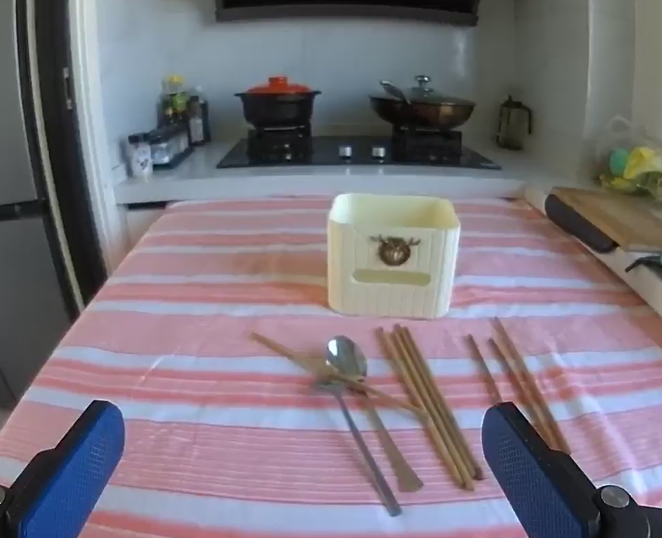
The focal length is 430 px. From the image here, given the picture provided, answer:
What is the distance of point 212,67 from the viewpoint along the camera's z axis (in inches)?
52.86

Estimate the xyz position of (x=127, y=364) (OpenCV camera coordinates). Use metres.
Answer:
(-0.234, 0.110, 0.443)

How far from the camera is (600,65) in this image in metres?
0.93

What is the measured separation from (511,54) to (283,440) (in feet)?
5.12

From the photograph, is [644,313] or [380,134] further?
[380,134]

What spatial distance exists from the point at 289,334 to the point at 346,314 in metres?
0.09

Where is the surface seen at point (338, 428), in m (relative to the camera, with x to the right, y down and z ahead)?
(0.008, 0.148, 0.377)

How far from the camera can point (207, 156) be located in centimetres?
119.0

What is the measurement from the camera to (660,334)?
0.49m

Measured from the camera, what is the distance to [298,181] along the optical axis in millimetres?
962

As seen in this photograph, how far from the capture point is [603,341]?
48.5 cm

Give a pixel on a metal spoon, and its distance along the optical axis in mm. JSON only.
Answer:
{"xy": [347, 363], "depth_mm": 442}

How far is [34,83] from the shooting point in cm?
73.9

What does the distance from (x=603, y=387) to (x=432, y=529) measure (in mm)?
282

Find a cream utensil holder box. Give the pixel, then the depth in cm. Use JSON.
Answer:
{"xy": [394, 256], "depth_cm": 50.6}

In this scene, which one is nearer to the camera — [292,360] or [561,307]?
[292,360]

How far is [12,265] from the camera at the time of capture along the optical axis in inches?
37.41

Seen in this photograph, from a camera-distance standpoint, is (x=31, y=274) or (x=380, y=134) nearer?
(x=31, y=274)

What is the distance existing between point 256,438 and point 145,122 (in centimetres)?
109.2
